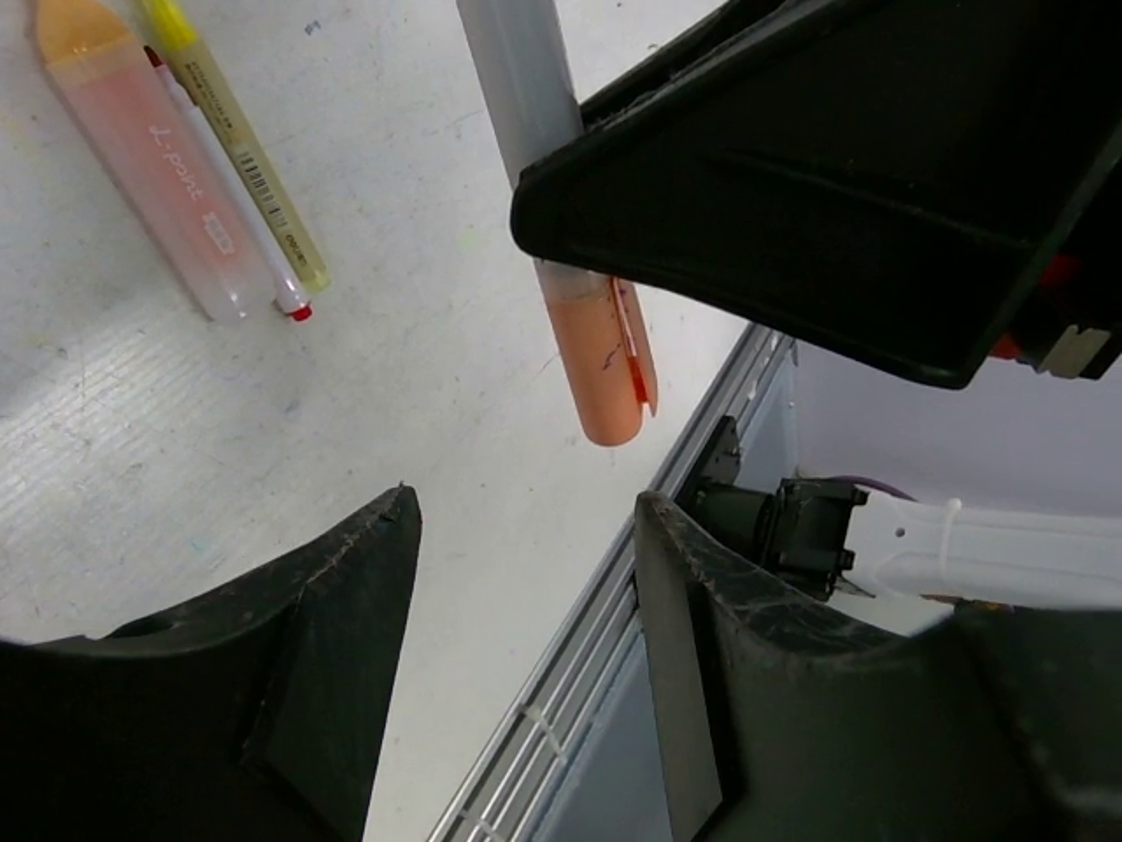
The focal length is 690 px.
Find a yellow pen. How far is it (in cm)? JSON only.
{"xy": [188, 57], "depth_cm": 19.2}
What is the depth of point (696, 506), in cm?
56.9
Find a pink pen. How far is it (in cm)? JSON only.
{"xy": [153, 156], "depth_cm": 18.4}
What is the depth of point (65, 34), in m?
0.166
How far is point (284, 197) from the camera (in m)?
0.222
